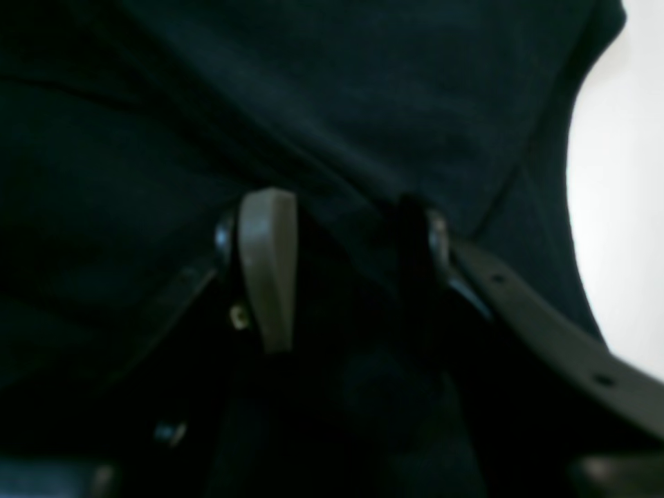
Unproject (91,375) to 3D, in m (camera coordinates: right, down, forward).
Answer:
(-0.035, 0.019, 0.056)

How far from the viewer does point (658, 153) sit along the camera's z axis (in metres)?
0.146

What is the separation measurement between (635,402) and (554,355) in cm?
1.2

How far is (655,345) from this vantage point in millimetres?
137

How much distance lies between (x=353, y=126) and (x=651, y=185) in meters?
0.124

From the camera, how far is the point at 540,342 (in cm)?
6.1

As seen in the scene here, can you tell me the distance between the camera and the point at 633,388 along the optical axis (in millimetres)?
51

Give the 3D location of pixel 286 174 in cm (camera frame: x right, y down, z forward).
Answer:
(-1.3, -2.1, 11.0)

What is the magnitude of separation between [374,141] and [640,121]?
11.8 cm

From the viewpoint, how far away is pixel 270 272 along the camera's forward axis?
0.086m

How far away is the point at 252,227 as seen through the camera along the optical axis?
0.083 m

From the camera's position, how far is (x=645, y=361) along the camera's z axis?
0.449 feet

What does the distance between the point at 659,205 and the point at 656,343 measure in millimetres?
54

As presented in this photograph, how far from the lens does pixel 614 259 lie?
0.460ft

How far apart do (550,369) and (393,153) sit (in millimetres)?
77

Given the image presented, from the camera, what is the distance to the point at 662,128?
0.147 m

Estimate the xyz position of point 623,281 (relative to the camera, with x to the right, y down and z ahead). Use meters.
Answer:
(0.111, 0.012, 0.139)
